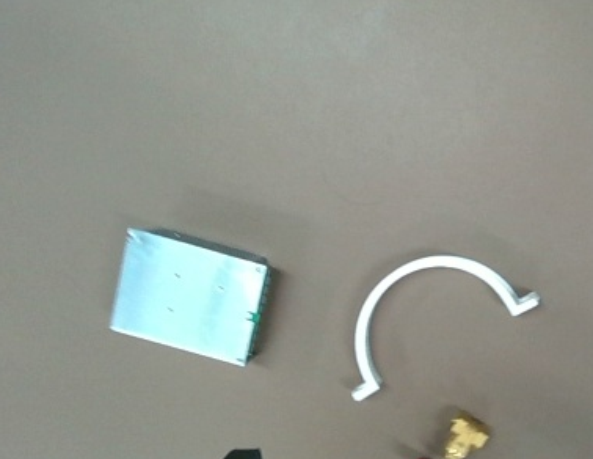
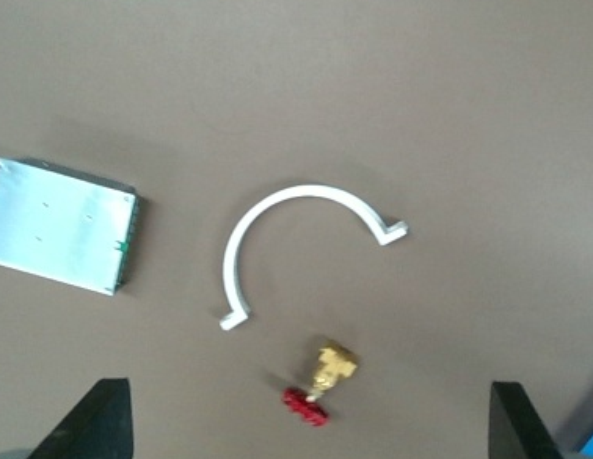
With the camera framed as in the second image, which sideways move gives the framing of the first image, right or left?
left
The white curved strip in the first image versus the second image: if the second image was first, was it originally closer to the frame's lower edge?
no
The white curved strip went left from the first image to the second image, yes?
yes
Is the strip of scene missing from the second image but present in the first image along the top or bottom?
top
